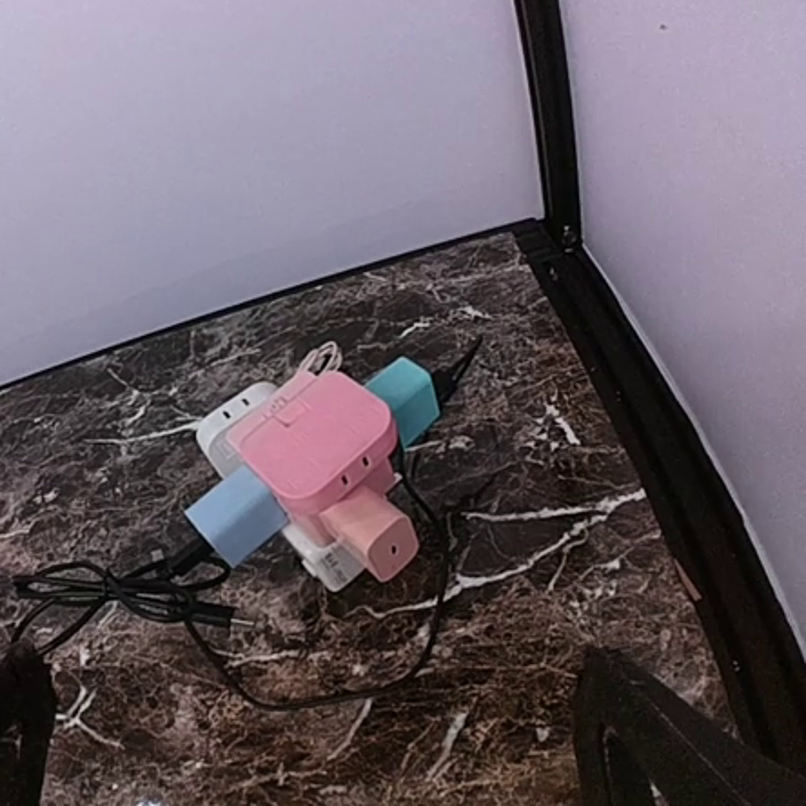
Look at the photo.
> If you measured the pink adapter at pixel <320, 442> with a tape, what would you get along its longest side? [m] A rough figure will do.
0.11
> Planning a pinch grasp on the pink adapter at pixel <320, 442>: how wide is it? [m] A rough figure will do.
0.06
